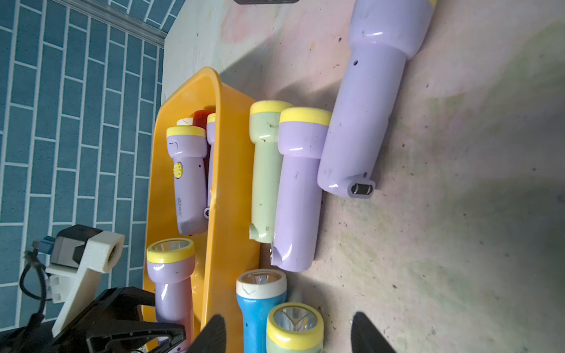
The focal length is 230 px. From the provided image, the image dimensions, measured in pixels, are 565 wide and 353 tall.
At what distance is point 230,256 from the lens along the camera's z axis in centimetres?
21.1

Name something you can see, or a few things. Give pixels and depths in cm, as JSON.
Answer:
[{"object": "tabletop", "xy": [481, 227], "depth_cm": 12.0}]

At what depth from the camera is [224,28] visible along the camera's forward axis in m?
0.39

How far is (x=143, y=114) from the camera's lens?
0.69 m

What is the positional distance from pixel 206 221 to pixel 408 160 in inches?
8.97

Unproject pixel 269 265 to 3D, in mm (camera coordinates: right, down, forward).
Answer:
(-14, 91, 243)

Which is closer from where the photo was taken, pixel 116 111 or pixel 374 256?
pixel 374 256

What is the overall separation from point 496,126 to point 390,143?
0.06 meters

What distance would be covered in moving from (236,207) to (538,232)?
0.20 metres

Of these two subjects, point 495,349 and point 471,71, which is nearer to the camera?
point 495,349

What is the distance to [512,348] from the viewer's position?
10.5 centimetres

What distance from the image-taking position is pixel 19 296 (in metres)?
0.50

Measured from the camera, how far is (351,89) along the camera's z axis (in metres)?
0.15

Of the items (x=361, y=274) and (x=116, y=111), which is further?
(x=116, y=111)

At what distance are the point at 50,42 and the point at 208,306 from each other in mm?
745

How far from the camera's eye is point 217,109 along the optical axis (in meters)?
0.21

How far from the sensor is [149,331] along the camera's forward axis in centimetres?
20.8

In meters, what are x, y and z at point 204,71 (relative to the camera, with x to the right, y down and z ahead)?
(-0.078, -0.097, 0.235)
